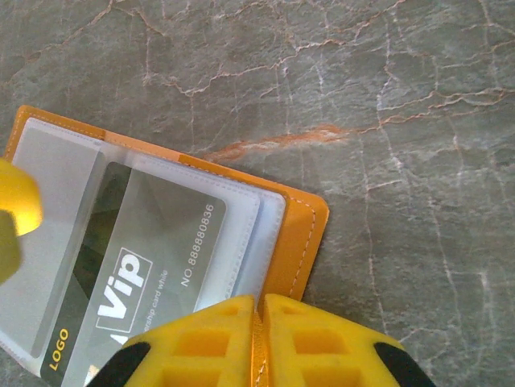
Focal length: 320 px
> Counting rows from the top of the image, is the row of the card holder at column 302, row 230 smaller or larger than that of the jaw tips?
Smaller.
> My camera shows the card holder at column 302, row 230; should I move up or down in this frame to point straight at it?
Up.
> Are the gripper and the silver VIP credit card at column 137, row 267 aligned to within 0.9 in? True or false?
False.
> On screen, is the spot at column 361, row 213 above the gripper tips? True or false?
True.
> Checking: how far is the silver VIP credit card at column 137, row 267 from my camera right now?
~4.2 in.
